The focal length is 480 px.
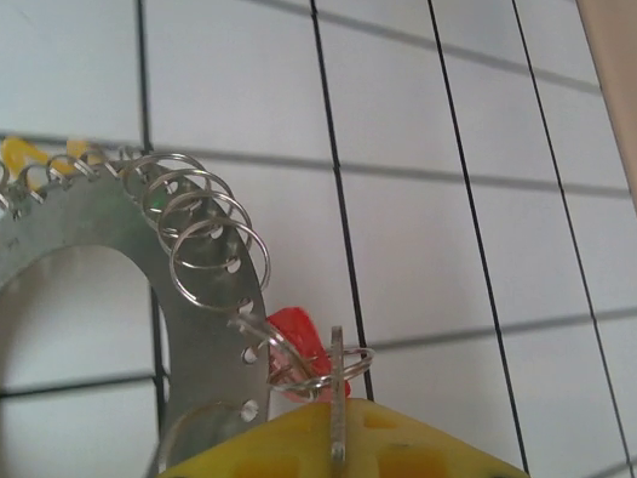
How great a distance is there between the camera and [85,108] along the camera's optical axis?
0.691 feet

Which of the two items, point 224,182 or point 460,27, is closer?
point 224,182

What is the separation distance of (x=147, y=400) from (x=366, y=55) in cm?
23.3

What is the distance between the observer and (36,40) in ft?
0.685

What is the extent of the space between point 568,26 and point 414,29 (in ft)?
0.660

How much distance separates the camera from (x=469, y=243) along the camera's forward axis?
0.299 meters

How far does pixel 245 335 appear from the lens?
0.152 metres

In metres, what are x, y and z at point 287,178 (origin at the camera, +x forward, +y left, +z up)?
(0.249, 0.016, 0.031)

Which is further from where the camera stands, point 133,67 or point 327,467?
point 133,67

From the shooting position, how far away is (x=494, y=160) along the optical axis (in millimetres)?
333

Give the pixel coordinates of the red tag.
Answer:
[294, 326]

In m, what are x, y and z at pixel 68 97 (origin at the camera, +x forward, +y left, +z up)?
(0.208, 0.108, 0.061)

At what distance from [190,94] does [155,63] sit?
0.021 meters

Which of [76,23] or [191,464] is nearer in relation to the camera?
[191,464]

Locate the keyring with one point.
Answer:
(201, 322)

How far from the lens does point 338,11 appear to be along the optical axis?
0.301m

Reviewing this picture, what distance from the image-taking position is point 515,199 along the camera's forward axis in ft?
1.088

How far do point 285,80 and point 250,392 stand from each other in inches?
7.03

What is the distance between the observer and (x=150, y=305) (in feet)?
0.658
